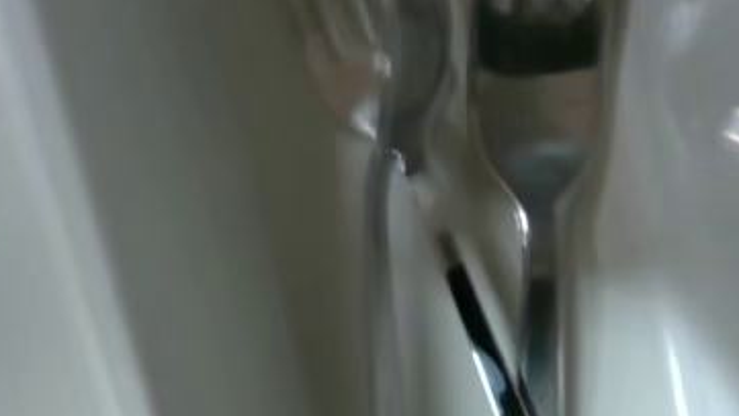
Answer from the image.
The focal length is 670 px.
Q1. From this vantage point, how far off is pixel 490,11? Give it in cm.
A1. 12.4

Q2. Can you measure pixel 490,11 to pixel 246,246? Give it in cm.
A2. 6.4

Q3. what's the real distance pixel 527,80 to pixel 74,275
Give it in cm.
A3. 9.9

Q4. What depth does the camera see pixel 1,216 at? Give it in cm.
A4. 13.9

Q5. depth of pixel 461,144
Give it in cm.
A5. 12.6

Q6. From the camera, how far is pixel 246,246? Give it in cm.
A6. 13.3

Q7. For this image, determine the depth of pixel 527,80. Give it in cm.
A7. 12.5

